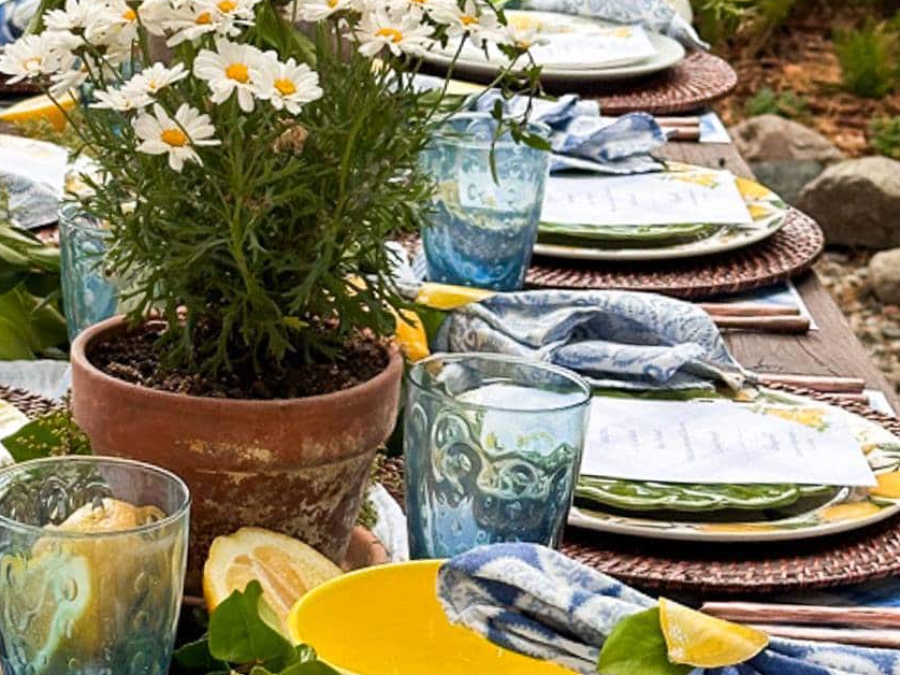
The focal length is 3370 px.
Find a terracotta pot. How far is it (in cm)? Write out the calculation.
Location: (244, 449)
Opposite edges: (73, 414), (367, 476)
Apparent size = √((367 − 73)² + (476 − 414)²) = 300 px
Real size ≈ 13.8 cm
Distance = focal length × real size / apparent size = 3370 × 13.8 / 300 = 155.0 cm
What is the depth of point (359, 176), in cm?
154.3
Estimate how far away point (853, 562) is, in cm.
166.8
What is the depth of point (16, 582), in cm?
139.6
